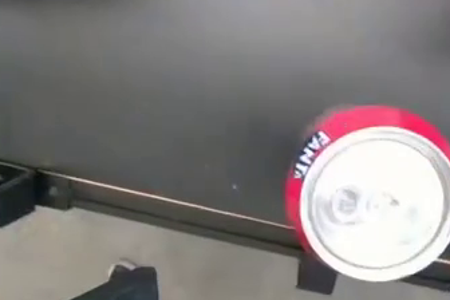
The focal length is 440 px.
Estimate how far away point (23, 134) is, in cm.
28.6
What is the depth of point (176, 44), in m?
0.260
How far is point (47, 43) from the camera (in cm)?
26.6
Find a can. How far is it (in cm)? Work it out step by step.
Location: (374, 189)
Endpoints: (373, 106), (373, 280)
Size in the image = 280 - 106 = 174 px
Actual size ≈ 6.5 cm
Depth = focal length * actual size / size in the image = 440 * 6.5 / 174 = 16.4 cm
